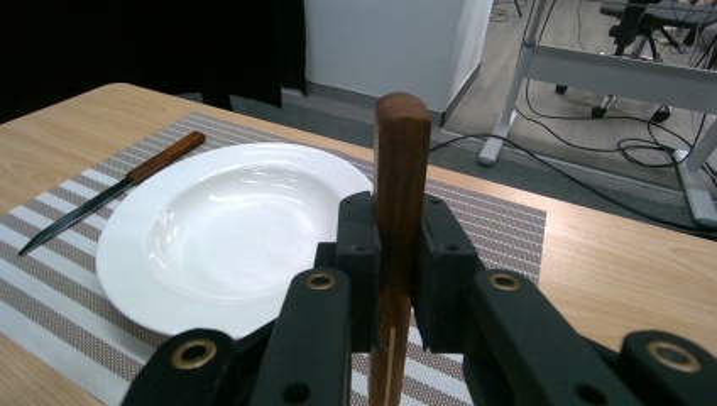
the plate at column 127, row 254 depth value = 26.0 centimetres.
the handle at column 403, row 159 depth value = 8.0 centimetres.
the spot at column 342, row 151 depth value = 42.7 centimetres.
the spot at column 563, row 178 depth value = 152.1 centimetres.
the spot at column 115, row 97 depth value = 53.0 centimetres.
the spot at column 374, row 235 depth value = 8.4 centimetres.
